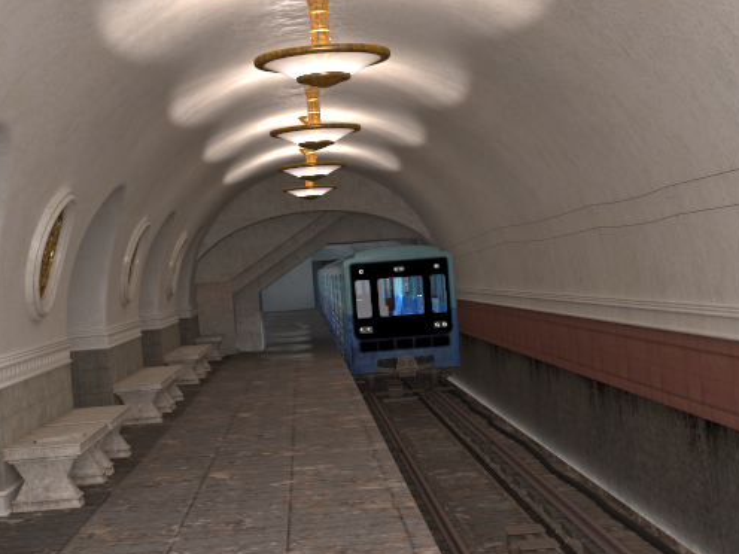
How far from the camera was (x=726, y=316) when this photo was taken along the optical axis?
9811 millimetres

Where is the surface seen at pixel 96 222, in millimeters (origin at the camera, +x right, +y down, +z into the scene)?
(-3270, -650, 15760)

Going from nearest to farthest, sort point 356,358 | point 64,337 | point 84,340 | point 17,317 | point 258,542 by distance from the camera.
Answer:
point 258,542 < point 17,317 < point 64,337 < point 84,340 < point 356,358

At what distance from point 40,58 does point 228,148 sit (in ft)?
37.1

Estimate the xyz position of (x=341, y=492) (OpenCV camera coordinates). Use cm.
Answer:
(-21, 166, 1017)

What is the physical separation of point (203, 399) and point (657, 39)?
11766mm

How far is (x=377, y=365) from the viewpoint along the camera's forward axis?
91.0ft

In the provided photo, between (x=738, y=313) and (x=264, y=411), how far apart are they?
8326 millimetres

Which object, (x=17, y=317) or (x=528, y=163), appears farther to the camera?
(x=528, y=163)

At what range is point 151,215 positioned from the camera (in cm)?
1837

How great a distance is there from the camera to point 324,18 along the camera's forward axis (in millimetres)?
9647

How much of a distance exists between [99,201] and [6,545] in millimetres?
5533

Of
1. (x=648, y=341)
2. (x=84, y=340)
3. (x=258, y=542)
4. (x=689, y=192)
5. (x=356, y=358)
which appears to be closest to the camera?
(x=258, y=542)

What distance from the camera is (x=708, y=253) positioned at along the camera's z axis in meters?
10.1

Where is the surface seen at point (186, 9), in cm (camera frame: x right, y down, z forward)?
(-141, -206, 1015)

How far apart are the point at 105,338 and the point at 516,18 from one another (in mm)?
7806

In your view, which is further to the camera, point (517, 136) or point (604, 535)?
point (517, 136)

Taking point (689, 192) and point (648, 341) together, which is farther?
point (648, 341)

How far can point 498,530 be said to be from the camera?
13.9m

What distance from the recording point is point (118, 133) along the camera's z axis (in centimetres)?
1261

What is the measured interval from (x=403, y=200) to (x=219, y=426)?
14.2 metres

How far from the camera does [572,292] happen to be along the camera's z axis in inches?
607

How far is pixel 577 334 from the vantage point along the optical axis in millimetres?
15399
